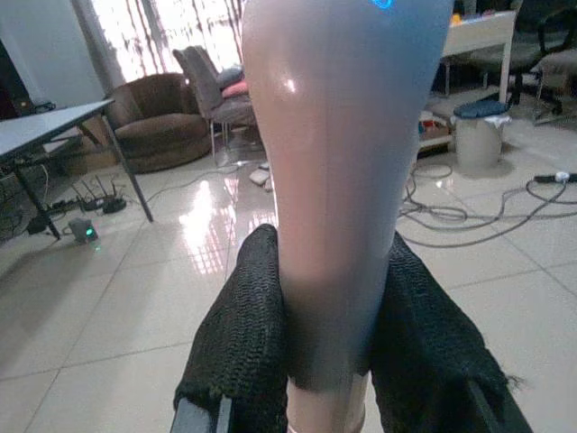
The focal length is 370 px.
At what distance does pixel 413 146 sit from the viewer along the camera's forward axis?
0.060 meters

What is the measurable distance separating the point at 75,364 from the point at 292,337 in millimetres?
1284

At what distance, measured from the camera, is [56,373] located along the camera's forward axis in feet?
3.565

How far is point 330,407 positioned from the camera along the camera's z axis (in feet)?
0.273

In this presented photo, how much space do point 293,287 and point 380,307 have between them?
0.018m

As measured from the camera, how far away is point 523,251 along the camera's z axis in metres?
1.174

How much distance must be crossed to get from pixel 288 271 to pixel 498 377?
0.038 m

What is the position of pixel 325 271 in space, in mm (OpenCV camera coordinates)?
(6, 9, 60)

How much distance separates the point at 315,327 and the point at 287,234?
0.063 feet

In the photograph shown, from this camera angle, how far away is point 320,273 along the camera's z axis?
6.1cm

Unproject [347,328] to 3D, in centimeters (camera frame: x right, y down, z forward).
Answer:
(1.0, 2.0, 6.7)

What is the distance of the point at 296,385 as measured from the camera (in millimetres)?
80

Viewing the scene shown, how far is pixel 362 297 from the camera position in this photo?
64mm

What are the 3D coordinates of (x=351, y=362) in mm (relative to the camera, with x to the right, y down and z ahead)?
(12, 29, 73)

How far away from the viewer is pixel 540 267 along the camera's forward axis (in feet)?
3.624

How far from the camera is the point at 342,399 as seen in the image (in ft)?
0.270

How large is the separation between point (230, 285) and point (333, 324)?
0.065 feet
